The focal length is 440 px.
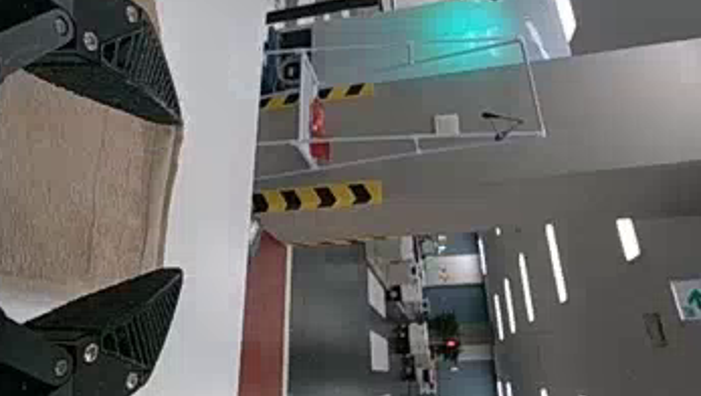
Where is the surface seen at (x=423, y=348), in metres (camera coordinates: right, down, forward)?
(1.742, 3.621, 10.609)

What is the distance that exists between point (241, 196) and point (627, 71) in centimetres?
233.5

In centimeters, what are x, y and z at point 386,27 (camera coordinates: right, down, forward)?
(22.0, -104.0, 266.2)

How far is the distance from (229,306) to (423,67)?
2269 millimetres

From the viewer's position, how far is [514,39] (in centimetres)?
219.1

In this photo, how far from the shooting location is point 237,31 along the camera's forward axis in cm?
60.4

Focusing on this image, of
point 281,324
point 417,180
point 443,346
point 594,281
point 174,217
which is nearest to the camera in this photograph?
point 174,217

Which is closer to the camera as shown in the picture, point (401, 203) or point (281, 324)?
point (401, 203)

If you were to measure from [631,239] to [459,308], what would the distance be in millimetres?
9643

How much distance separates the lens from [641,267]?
3.659m

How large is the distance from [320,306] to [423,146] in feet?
7.325

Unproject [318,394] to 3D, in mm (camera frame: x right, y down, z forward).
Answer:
(-275, 1667, 3708)

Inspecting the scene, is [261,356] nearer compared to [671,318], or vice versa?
[261,356]

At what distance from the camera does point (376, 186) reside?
7.472 feet

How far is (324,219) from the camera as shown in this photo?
101.85 inches

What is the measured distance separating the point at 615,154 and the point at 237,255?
2.084 meters

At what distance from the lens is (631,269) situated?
12.686ft

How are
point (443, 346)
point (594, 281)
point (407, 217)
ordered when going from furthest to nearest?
point (443, 346), point (594, 281), point (407, 217)

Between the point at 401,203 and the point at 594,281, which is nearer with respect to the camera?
the point at 401,203

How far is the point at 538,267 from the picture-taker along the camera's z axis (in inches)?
292.95

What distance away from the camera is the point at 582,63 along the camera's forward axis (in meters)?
2.276

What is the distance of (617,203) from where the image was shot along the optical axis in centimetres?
243.6

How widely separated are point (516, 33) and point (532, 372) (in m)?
7.621
